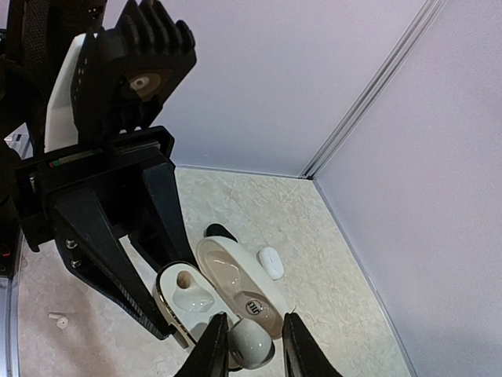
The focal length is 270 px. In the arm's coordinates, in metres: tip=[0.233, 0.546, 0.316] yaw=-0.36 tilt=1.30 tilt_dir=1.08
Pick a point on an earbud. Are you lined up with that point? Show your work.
Earbud: pixel (252, 347)
Going straight down, the gripper lands at: (255, 325)
Error right in the picture ~ -0.003 m
Error up in the picture ~ -0.011 m
Picture right, in the arm's axes = (cos(yaw), sin(yaw)) = (cos(-0.36), sin(-0.36)) = (0.936, -0.352)
Picture up, in the arm's axes = (-sin(yaw), cos(yaw)) = (0.352, 0.936)
Move = error right * picture right + error up * picture up = -0.003 * (0.936, -0.352) + (-0.011) * (0.352, 0.936) = (-0.007, -0.009) m
Goal = tip + move = (0.233, 0.546) + (-0.007, -0.009) = (0.226, 0.537) m
Length of the move = sqrt((-0.007)**2 + (-0.009)**2) = 0.011 m
Lined up (within 0.02 m)? 0.011 < 0.02, so yes
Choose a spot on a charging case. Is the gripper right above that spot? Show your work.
Charging case: pixel (230, 284)
Going straight down, the gripper lands at: (255, 325)
Error right in the picture ~ -0.008 m
Error up in the picture ~ 0.019 m
Picture right, in the arm's axes = (cos(yaw), sin(yaw)) = (cos(-0.36), sin(-0.36)) = (0.936, -0.352)
Picture up, in the arm's axes = (-sin(yaw), cos(yaw)) = (0.352, 0.936)
Move = error right * picture right + error up * picture up = -0.008 * (0.936, -0.352) + 0.019 * (0.352, 0.936) = (-0.001, 0.021) m
Goal = tip + move = (0.233, 0.546) + (-0.001, 0.021) = (0.232, 0.567) m
Length of the move = sqrt((-0.001)**2 + 0.021**2) = 0.021 m
Lined up (within 0.02 m)? 0.021 >= 0.02, so no
